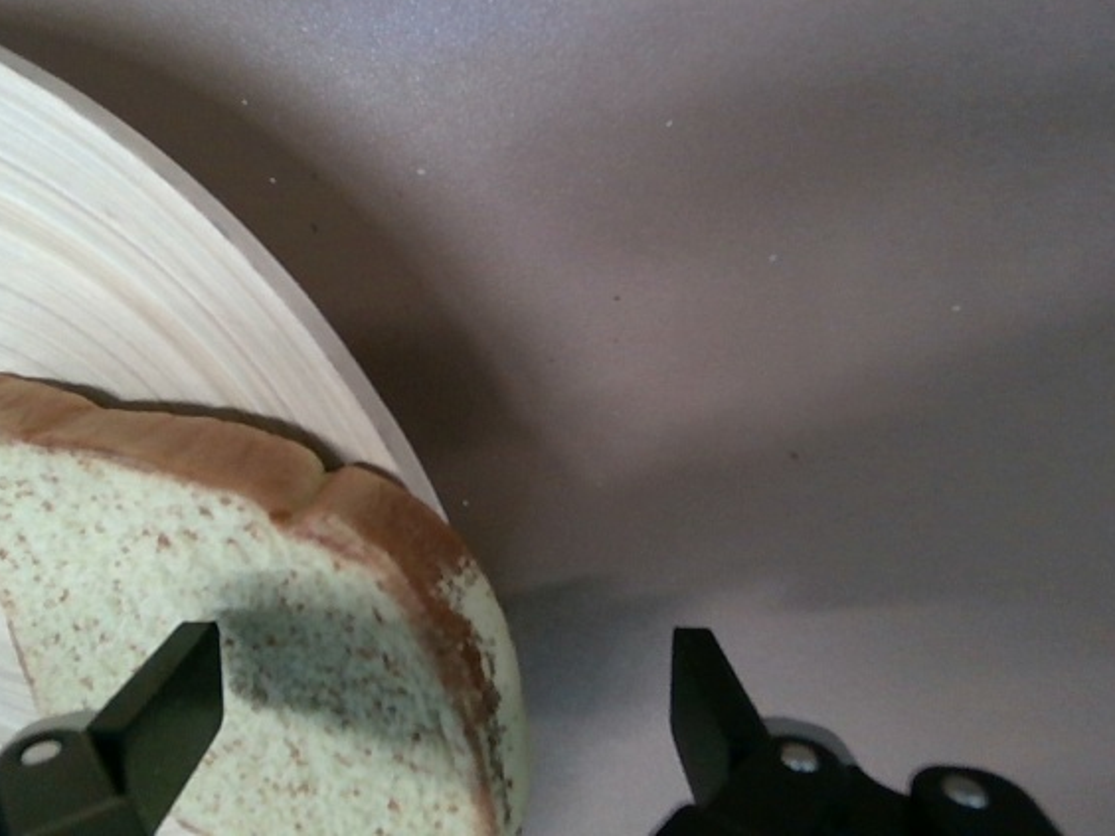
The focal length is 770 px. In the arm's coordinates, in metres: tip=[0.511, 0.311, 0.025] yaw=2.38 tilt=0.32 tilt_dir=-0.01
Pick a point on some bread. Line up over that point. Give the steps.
Bread: at (123, 524)
Going straight down, the gripper lands at: (453, 643)
Offset right in the image ≈ -0.063 m
Offset up in the image ≈ 0.030 m
Image right, in the arm's axes = (cos(yaw), sin(yaw)) = (cos(2.38), sin(2.38)) = (-0.724, 0.690)
Image up, in the arm's axes = (-sin(yaw), cos(yaw)) = (-0.690, -0.724)
Move = offset right × image right + offset up × image up = -0.063 × (-0.724, 0.690) + 0.030 × (-0.690, -0.724) = (0.025, -0.065) m
Target = tip + move = (0.511, 0.311) + (0.025, -0.065) = (0.536, 0.246) m
Length of the move = √(0.025² + (-0.065)²) = 0.070 m
Lined up already (within 0.02 m)? 0.070 ≥ 0.02, so no
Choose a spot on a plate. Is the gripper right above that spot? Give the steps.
Plate: at (38, 244)
Going straight down, the gripper lands at: (453, 643)
Offset right in the image ≈ -0.087 m
Offset up in the image ≈ 0.083 m
Image right, in the arm's axes = (cos(yaw), sin(yaw)) = (cos(2.38), sin(2.38)) = (-0.724, 0.690)
Image up, in the arm's axes = (-sin(yaw), cos(yaw)) = (-0.690, -0.724)
Move = offset right × image right + offset up × image up = -0.087 × (-0.724, 0.690) + 0.083 × (-0.690, -0.724) = (0.006, -0.120) m
Target = tip + move = (0.511, 0.311) + (0.006, -0.120) = (0.517, 0.191) m
Length of the move = √(0.006² + (-0.120)²) = 0.120 m
Lined up (within 0.02 m)? 0.120 ≥ 0.02, so no
